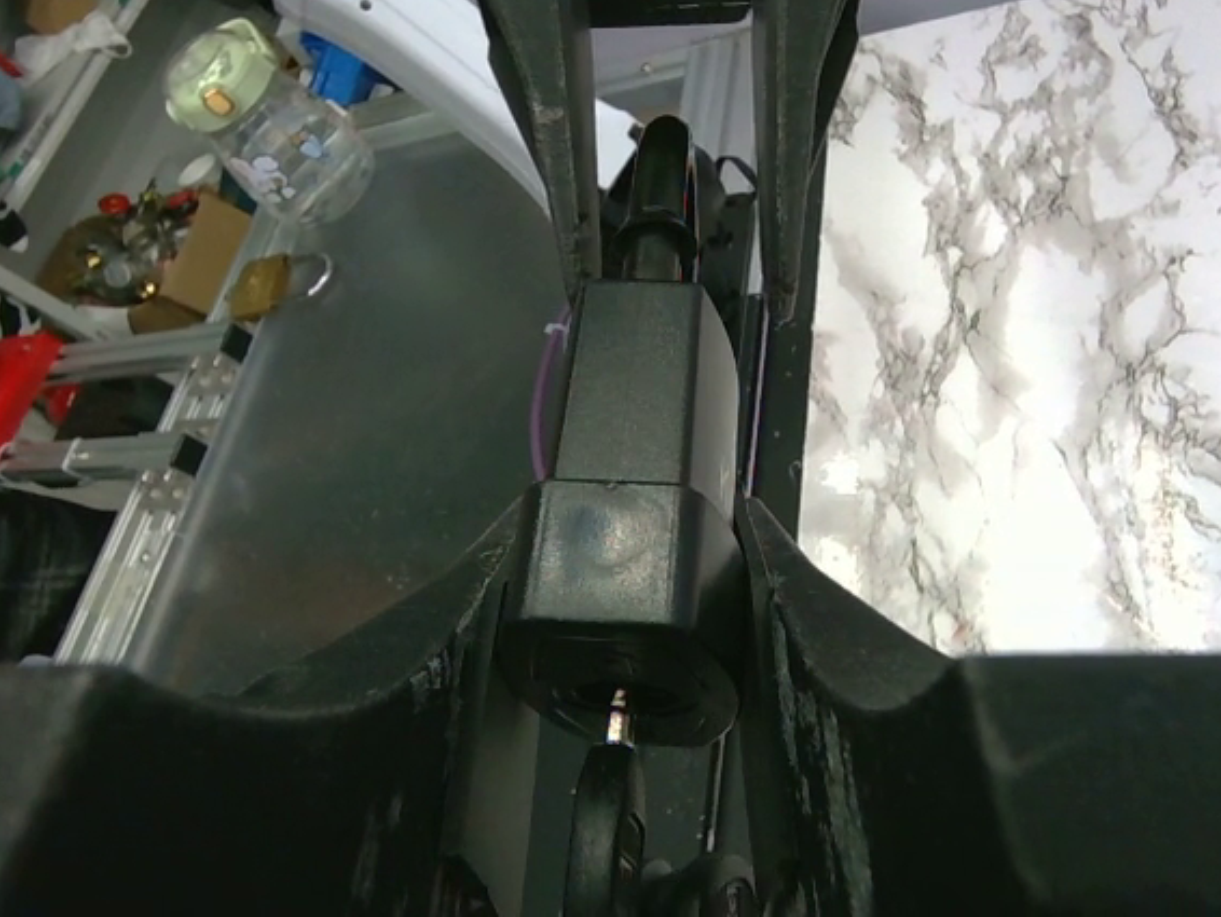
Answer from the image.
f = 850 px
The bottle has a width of 104 mm.
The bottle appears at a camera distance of 776 mm.
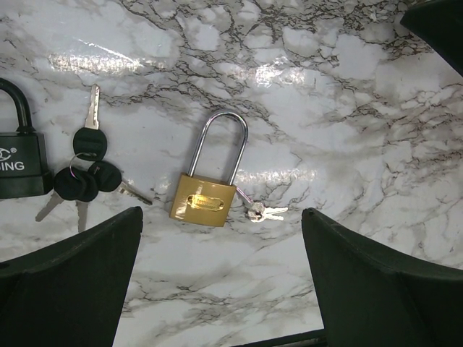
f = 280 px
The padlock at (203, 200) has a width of 46 mm.
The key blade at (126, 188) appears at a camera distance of 264 mm.
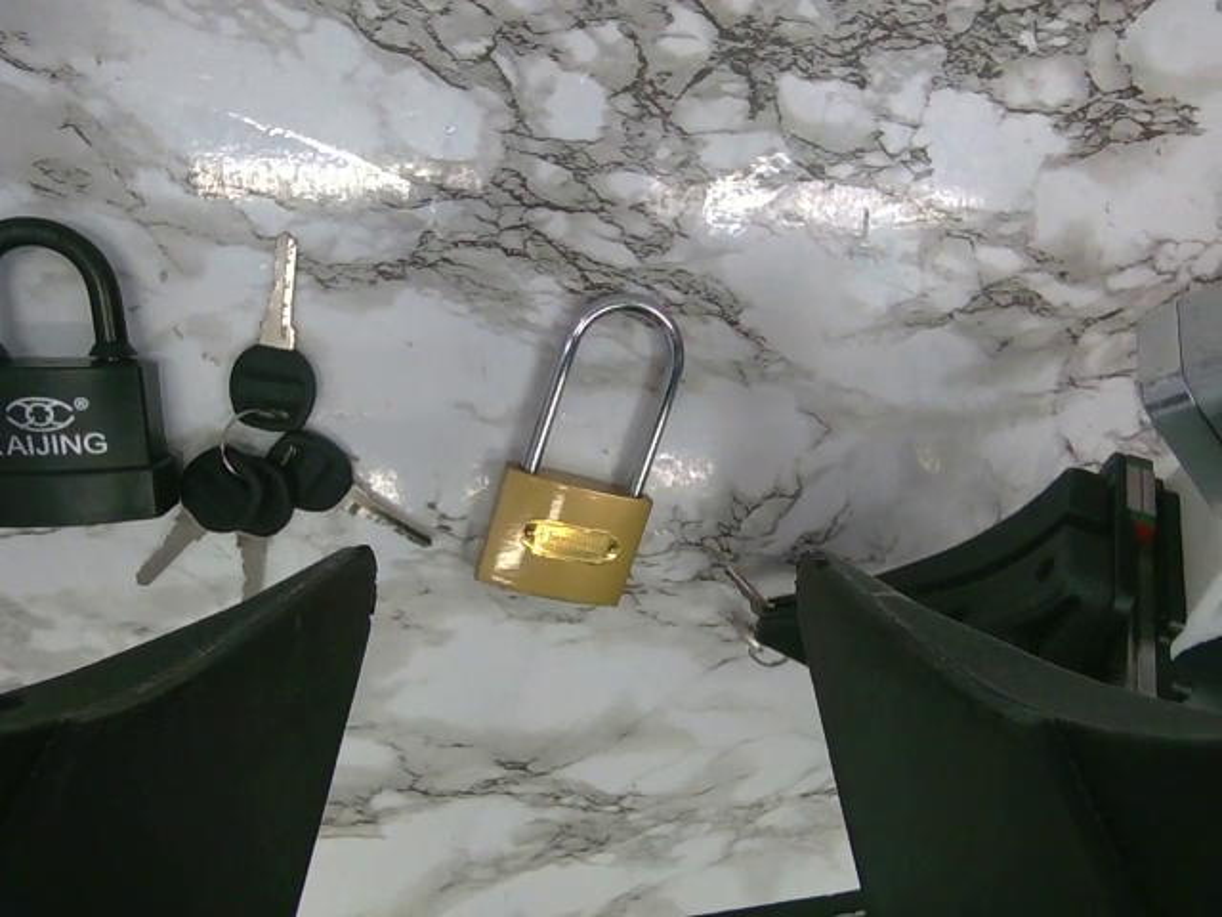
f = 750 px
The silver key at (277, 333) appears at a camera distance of 244 mm.
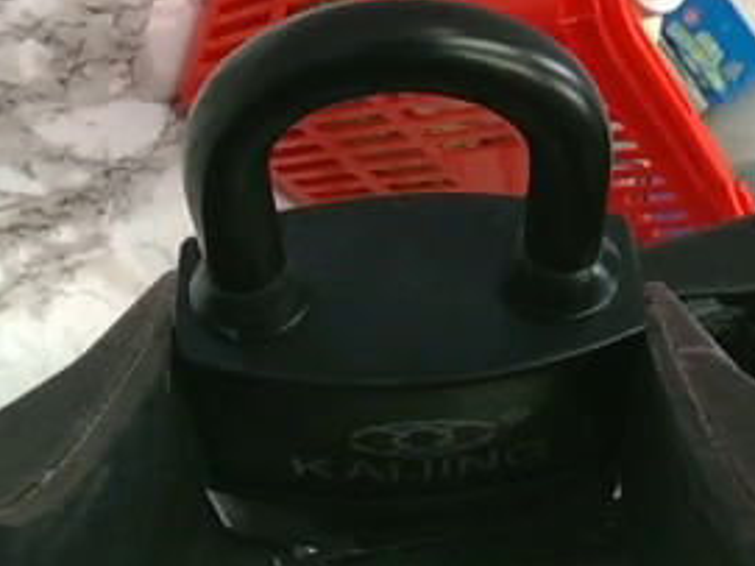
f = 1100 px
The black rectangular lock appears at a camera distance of 115 mm.
